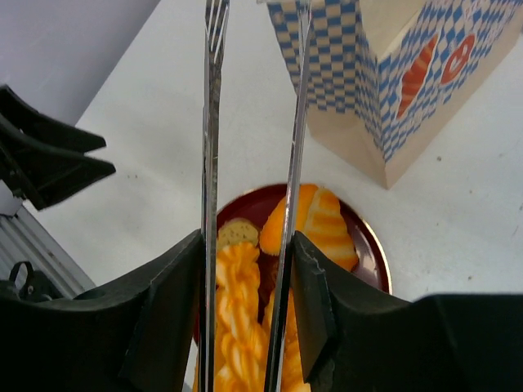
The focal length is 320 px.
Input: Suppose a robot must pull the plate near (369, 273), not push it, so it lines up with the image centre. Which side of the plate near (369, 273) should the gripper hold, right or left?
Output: Left
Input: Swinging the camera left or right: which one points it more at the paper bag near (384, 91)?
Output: Right
